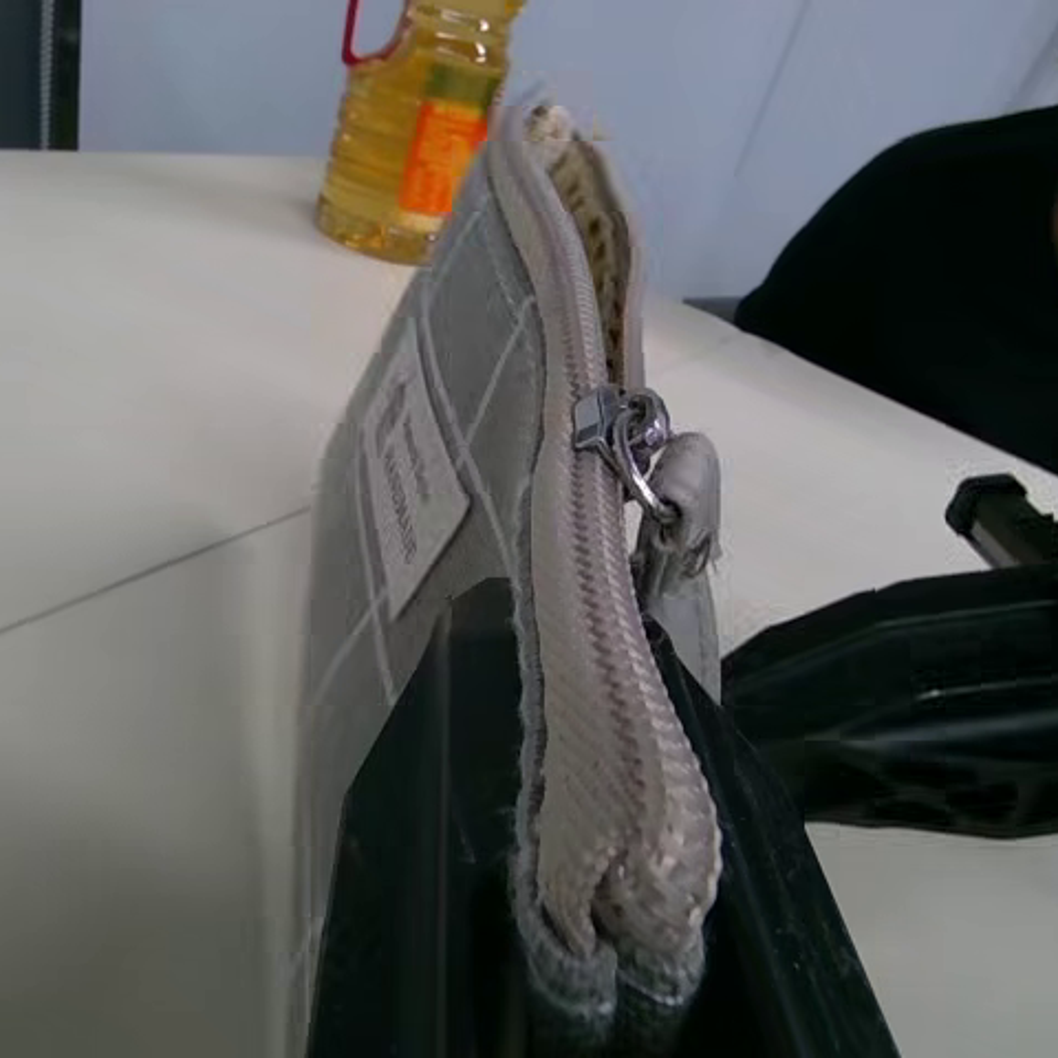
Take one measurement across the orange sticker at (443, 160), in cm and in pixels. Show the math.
True size: about 6.6 cm
Opposite edges: (429, 213), (458, 105)
Apparent size = sqrt((458 - 429)^2 + (213 - 105)^2) = 112 px
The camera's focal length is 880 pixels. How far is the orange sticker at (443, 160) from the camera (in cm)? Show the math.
Depth = focal length * true size / apparent size = 880 * 6.6 / 112 = 51.9 cm
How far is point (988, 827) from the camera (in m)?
0.12
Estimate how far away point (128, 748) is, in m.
0.20
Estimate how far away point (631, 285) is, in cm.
11.0
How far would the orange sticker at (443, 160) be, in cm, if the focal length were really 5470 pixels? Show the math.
Depth = focal length * true size / apparent size = 5470 * 6.6 / 112 = 322.3 cm
